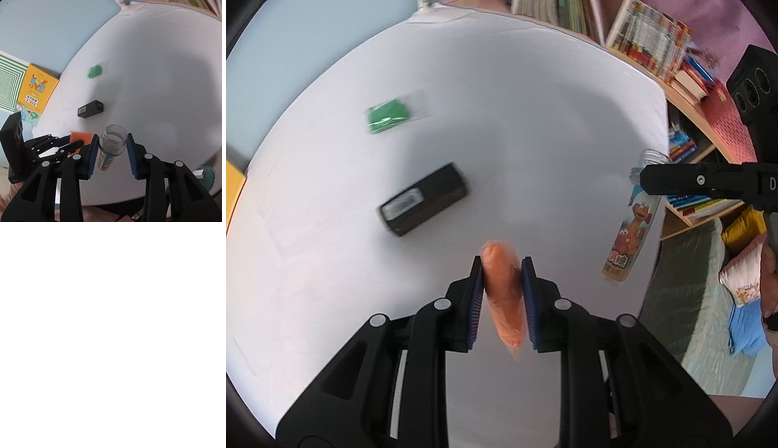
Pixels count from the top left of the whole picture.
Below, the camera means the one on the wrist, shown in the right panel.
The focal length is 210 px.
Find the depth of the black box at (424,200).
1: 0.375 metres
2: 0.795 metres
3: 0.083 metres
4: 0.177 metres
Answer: 4
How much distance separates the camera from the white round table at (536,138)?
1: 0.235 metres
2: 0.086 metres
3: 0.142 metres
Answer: 1
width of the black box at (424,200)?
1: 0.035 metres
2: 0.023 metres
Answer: 1
